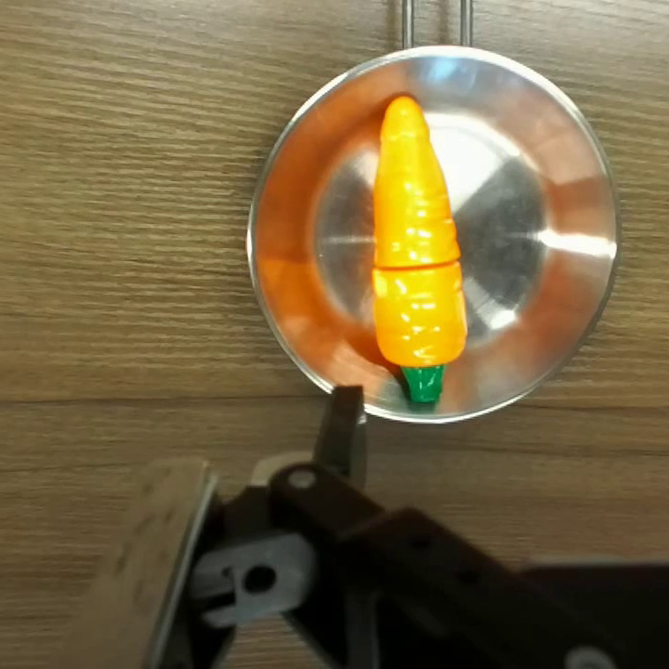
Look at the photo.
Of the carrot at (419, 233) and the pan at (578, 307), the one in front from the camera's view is the carrot.
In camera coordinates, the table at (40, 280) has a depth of 26.1 centimetres.
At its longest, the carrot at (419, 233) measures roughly 11.7 centimetres.
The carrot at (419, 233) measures 3.1 centimetres across.
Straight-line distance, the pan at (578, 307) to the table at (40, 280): 21.1 centimetres.
